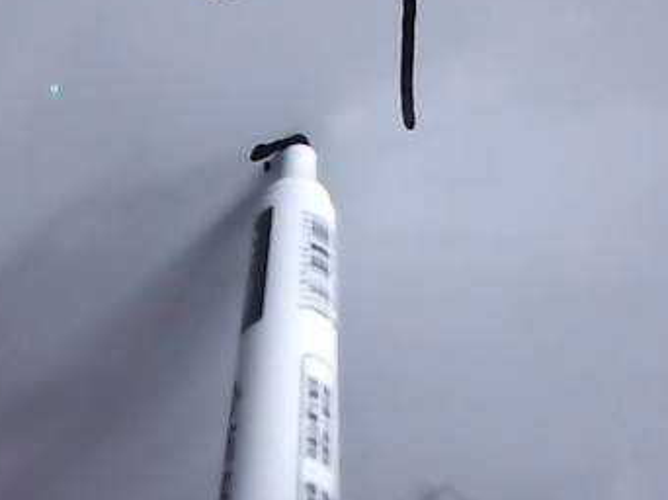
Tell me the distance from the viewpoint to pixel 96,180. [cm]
19.6 centimeters.
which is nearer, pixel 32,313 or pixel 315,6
Pixel 315,6.
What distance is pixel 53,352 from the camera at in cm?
21.6 centimeters.
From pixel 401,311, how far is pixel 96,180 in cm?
7.3 centimeters.
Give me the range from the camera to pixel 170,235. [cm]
19.9 centimeters.
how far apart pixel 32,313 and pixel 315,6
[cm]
10.1 centimeters.
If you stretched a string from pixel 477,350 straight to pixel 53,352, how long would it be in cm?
10.0 centimeters.
